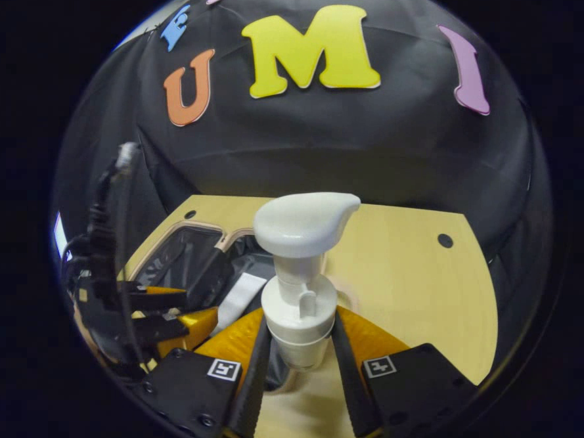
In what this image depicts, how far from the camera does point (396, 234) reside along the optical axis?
0.507 meters

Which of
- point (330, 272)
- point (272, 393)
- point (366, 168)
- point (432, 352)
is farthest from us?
point (366, 168)

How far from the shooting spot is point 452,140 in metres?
0.451

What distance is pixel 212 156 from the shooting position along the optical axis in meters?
0.696

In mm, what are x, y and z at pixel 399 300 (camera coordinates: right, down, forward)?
(211, 176, 355)

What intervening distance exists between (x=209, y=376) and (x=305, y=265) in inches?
2.60

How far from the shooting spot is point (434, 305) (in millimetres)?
324

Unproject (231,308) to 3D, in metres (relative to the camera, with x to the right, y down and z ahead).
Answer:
(-0.112, 0.182, 0.351)

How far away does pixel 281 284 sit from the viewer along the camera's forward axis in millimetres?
98

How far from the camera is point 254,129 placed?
0.600 meters

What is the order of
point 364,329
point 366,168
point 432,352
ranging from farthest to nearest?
point 366,168, point 364,329, point 432,352

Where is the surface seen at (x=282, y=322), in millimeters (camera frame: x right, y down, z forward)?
(-5, 59, 98)

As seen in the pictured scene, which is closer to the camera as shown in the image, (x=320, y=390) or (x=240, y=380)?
(x=240, y=380)

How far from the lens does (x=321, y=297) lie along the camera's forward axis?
0.347ft

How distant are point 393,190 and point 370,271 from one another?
32.5cm

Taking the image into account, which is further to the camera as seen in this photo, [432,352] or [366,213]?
[366,213]

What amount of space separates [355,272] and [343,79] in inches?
21.22

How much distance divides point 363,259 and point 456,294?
23.7 cm

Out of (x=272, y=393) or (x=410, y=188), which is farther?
(x=410, y=188)

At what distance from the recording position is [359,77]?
42.1 cm

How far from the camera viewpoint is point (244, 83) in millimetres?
503

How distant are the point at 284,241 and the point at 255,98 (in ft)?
2.031
